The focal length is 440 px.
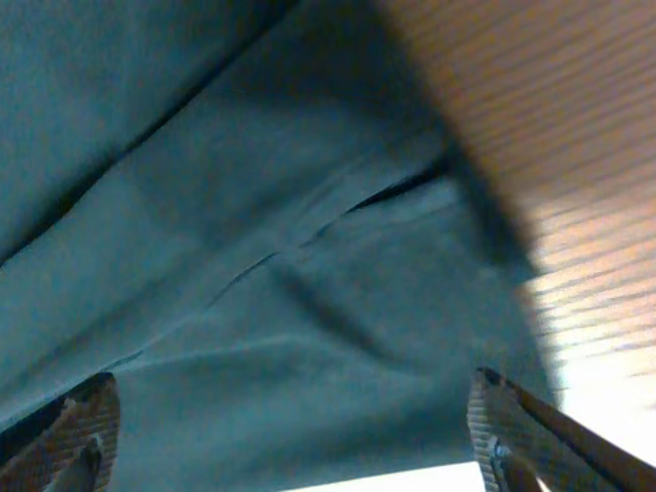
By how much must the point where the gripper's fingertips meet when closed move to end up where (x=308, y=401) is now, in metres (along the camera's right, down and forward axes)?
(0.000, 0.025, 0.074)

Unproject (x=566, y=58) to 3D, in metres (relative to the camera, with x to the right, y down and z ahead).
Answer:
(0.059, -0.047, 0.114)

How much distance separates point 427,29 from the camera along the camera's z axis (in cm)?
11.7

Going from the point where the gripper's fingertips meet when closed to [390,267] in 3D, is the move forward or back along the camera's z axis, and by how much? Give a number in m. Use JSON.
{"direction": "forward", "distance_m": 0.049}

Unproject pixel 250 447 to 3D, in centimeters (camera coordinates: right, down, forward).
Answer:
(-3.3, 8.5, 18.5)

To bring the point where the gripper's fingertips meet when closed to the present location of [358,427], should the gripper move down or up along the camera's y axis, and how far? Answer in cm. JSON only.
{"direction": "down", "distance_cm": 3.5}

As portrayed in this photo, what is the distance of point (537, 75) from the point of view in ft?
0.384

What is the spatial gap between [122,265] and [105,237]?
1.2 cm

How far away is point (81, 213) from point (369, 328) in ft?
0.368

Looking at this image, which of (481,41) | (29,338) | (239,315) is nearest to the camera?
(481,41)

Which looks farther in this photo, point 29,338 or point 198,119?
point 29,338

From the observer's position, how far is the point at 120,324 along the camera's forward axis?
6.70 inches

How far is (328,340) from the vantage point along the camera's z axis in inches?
6.09

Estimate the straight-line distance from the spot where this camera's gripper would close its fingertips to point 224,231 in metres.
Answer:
0.071

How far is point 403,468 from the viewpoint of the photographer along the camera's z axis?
0.563ft

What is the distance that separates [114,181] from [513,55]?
12.9 centimetres

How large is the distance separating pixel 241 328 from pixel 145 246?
4.6 cm

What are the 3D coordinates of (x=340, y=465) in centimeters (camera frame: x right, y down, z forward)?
(0.5, 8.8, 17.8)

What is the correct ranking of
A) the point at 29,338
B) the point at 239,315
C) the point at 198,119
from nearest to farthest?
1. the point at 198,119
2. the point at 239,315
3. the point at 29,338

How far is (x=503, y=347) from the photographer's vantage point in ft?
0.481

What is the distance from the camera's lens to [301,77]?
0.126 m

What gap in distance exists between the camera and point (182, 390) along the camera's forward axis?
0.179m

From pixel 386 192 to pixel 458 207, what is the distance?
0.021 meters

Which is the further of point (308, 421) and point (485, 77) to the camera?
point (308, 421)

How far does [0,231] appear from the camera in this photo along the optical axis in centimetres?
16.8

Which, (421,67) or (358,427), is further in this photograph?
(358,427)

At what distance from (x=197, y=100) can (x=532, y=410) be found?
119 mm
